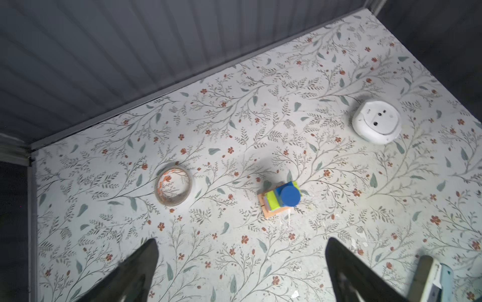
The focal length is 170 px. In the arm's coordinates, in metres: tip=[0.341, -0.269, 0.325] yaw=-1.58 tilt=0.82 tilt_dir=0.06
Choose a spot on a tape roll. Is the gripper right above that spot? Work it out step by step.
Tape roll: at (174, 183)
Where the gripper would land: (249, 225)
Gap right in the picture ≈ -0.187 m
Gap up in the picture ≈ 0.094 m
Picture right, in the arm's axes = (cos(yaw), sin(yaw)) = (cos(-1.58), sin(-1.58)) = (-0.009, -1.000)
Picture up, in the arm's axes = (-sin(yaw), cos(yaw)) = (1.000, -0.009)
Move = gap right × picture right + gap up × picture up = -0.187 × (-0.009, -1.000) + 0.094 × (1.000, -0.009) = (0.096, 0.186) m
Target = tip + move = (0.341, -0.269) + (0.096, 0.186) = (0.437, -0.083) m
Distance to move = √(0.096² + 0.186²) = 0.209 m
Lined up (within 0.02 m)? 0.209 ≥ 0.02, so no
